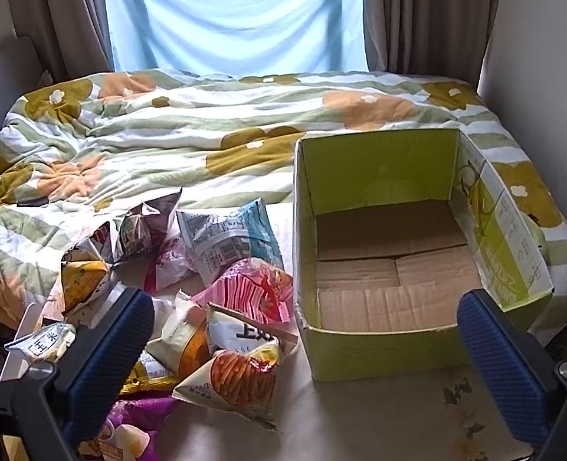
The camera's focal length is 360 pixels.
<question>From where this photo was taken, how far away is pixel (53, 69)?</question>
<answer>139.4 cm</answer>
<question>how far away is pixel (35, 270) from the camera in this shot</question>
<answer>77.8 cm</answer>
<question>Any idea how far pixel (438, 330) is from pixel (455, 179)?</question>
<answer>31.7 cm</answer>
